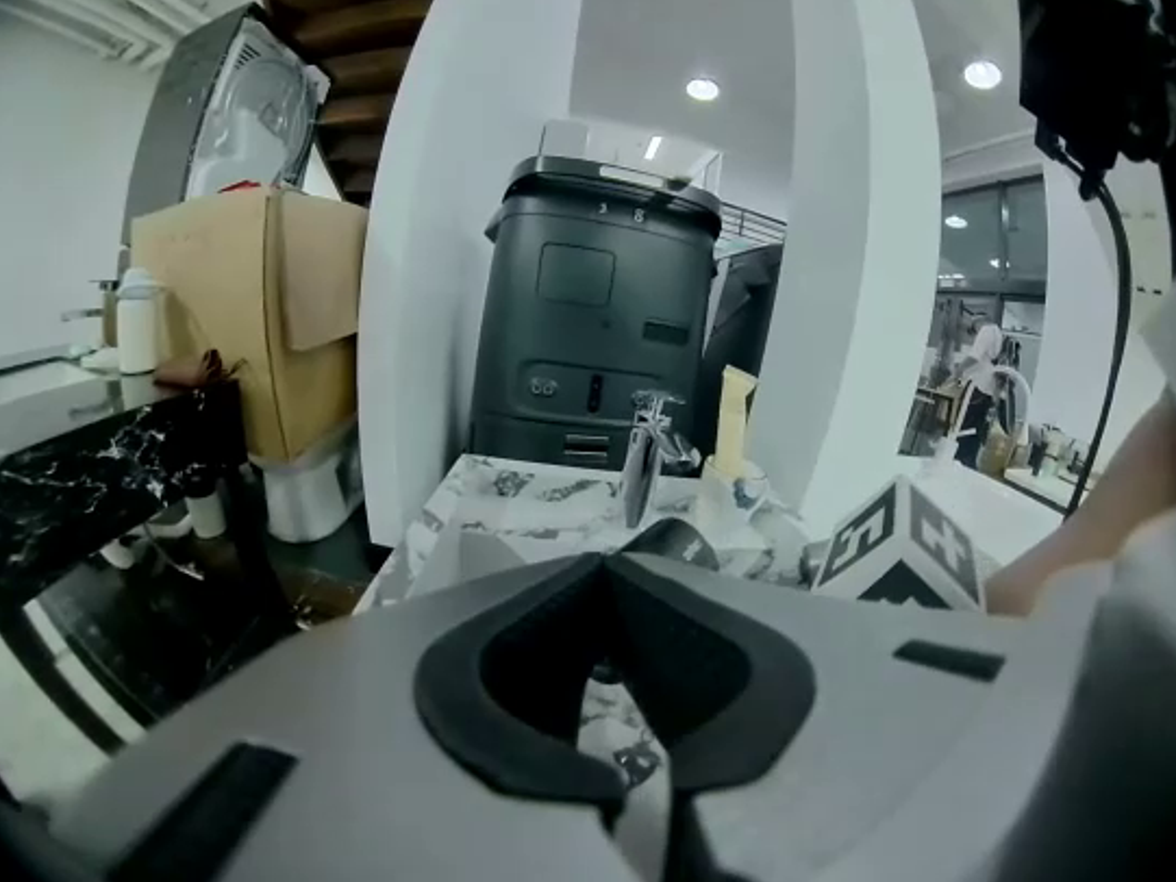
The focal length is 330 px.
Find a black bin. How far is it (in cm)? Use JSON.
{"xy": [592, 326], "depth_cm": 69.2}
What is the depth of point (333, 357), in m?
0.53
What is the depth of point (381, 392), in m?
0.60
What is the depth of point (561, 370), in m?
0.71
